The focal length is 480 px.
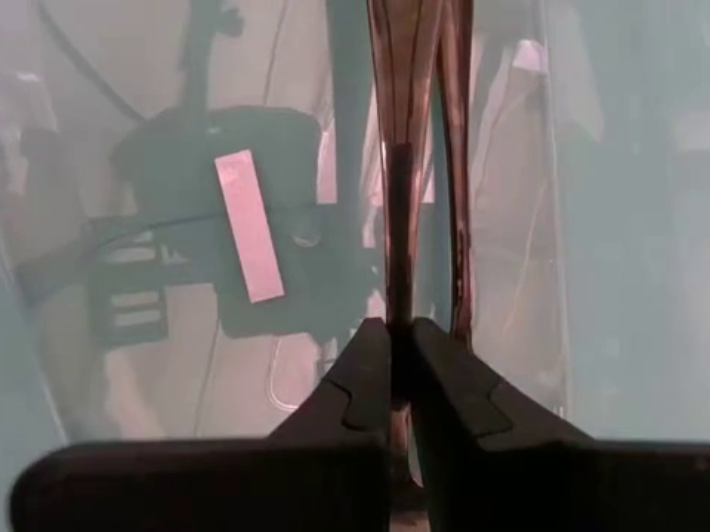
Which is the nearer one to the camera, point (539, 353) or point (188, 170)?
point (188, 170)

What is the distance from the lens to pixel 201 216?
0.408 ft

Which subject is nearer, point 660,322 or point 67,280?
point 67,280

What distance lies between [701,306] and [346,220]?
126mm

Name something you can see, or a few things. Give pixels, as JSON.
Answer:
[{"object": "dark fork handle", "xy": [394, 192]}]

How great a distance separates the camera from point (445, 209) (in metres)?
0.135

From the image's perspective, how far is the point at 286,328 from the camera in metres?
0.135

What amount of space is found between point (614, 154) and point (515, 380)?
0.075 meters

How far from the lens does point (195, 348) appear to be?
5.15 inches

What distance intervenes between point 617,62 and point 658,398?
11.2cm

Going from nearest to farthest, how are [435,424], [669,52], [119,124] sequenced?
1. [435,424]
2. [119,124]
3. [669,52]

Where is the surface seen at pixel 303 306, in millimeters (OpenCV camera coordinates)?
(-14, 11, 135)

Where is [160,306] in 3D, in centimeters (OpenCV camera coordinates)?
(-5.1, 1.1, 12.7)

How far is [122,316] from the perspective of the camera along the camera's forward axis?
0.125 m

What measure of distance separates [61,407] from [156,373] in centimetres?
2.6

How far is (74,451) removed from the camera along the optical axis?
0.036 meters

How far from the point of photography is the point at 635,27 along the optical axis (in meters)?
0.138

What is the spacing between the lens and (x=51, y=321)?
0.401 feet
